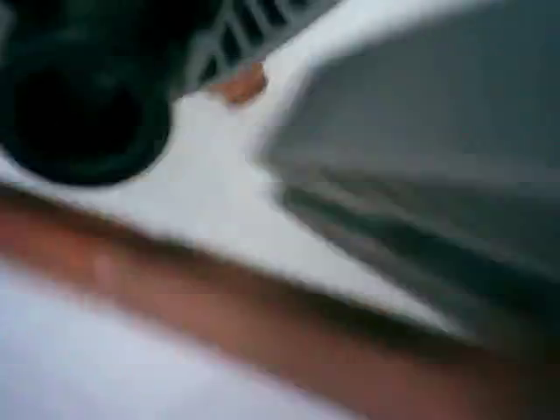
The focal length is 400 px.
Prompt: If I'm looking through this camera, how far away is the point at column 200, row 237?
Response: Looks like 31 cm.

